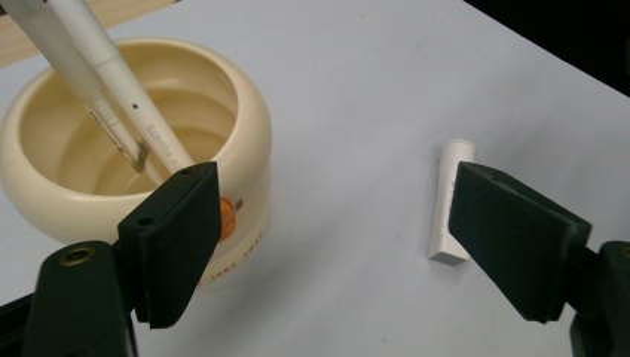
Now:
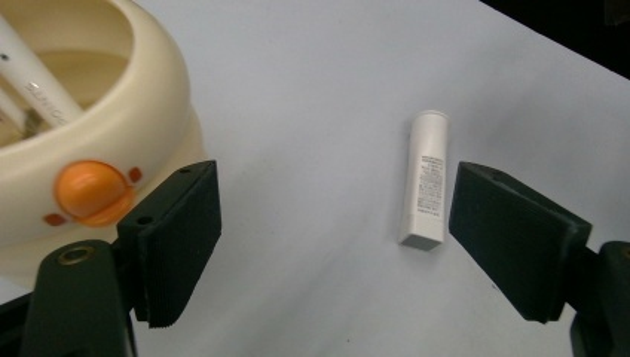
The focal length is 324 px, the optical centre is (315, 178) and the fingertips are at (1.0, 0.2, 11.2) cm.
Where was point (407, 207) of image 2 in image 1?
[437, 227]
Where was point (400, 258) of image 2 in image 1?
[429, 271]
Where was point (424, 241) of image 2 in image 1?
[451, 258]
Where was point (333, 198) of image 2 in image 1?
[371, 216]
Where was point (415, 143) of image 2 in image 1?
[444, 169]
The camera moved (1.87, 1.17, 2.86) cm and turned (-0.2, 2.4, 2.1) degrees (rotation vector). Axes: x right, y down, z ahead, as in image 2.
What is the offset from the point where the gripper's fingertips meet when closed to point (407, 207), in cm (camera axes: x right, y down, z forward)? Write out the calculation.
Same point in image 1: (437, 227)
Lens distortion: small
Corrected for the turn = (437, 227) rotated by (0.2, -2.4, -2.1) degrees = (423, 221)
Disparity in x = 423 - 407 = 16 px
Pixels from centre = 423 - 315 = 108 px
Depth = (focal length * move right - pixels from centre * move ahead) / disparity = (324 * 1.87 - 108 * 2.86) / 16 = (605.88 - 308.88) / 16 = 297 / 16 = 18.6 cm
Right of the camera = (x - centre x) * depth / focal length = (407 - 315) * 18.6 / 324 = 5.3 cm
Down from the camera = (y - centre y) * depth / focal length = (207 - 178) * 18.6 / 324 = 1.7 cm
Offset = (right, down, depth) - fingertips = (5.3, 1.7, 18.6) - (1.0, 0.2, 11.2) = (4.3, 1.5, 7.4) cm
Between the fingers? no
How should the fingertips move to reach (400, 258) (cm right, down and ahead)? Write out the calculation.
Same point in image 1: (429, 271)
Lens distortion: small
Corrected for the turn = (429, 271) rotated by (0.2, -2.4, -2.1) degrees = (417, 265)
Disparity in x = 417 - 400 = 17 px
Pixels from centre = 417 - 315 = 102 px
Depth = (focal length * move right - pixels from centre * move ahead) / disparity = (324 * 1.87 - 102 * 2.86) / 17 = (605.88 - 291.72) / 17 = 314.16 / 17 = 18.5 cm
Right of the camera = (x - centre x) * depth / focal length = (400 - 315) * 18.5 / 324 = 4.9 cm
Down from the camera = (y - centre y) * depth / focal length = (258 - 178) * 18.5 / 324 = 4.6 cm
Offset = (right, down, depth) - fingertips = (4.9, 4.6, 18.5) - (1.0, 0.2, 11.2) = (3.9, 4.4, 7.3) cm
Between the fingers? no
